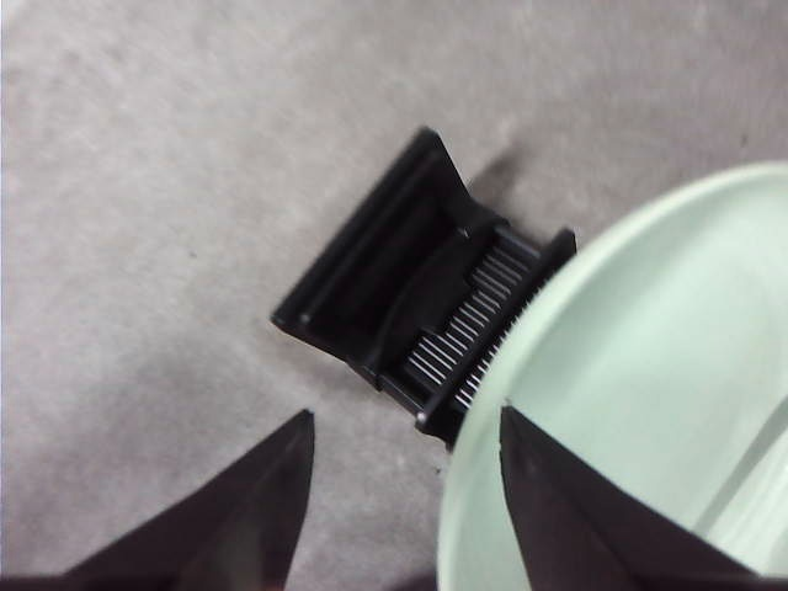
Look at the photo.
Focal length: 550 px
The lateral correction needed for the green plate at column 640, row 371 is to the right.
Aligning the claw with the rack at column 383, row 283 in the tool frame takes 0.011 m to the left and 0.022 m down.
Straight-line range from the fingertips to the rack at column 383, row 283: 0.155 m.
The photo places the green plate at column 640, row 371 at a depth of 0.168 m.
